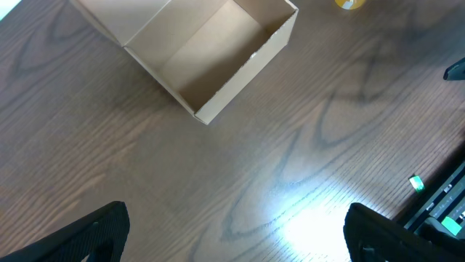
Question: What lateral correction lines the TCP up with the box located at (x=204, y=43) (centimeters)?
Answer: left 5.1 cm

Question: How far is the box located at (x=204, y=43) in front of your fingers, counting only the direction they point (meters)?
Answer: 0.361 m

